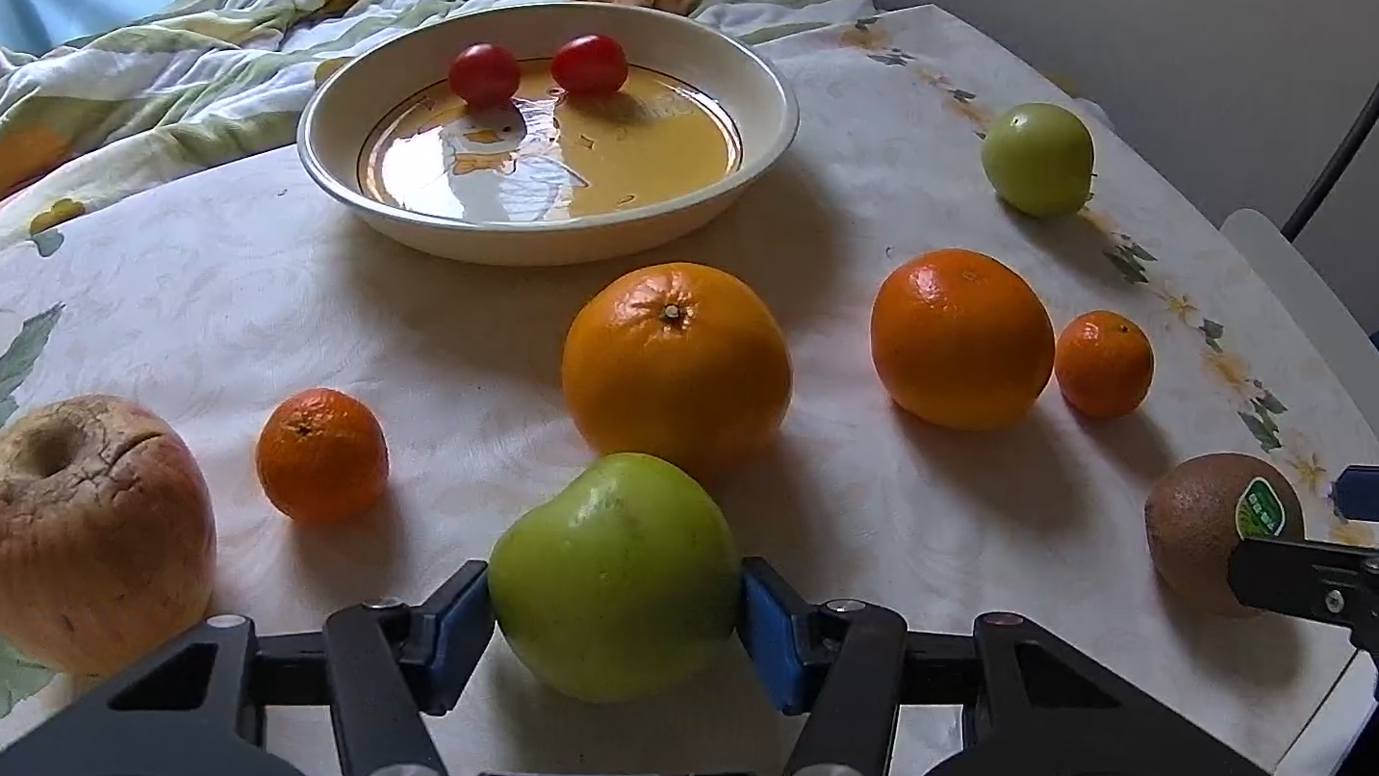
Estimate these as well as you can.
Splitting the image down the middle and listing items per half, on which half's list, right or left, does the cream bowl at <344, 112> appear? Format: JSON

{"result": "left"}

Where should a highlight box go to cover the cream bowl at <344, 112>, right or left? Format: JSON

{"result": "left"}

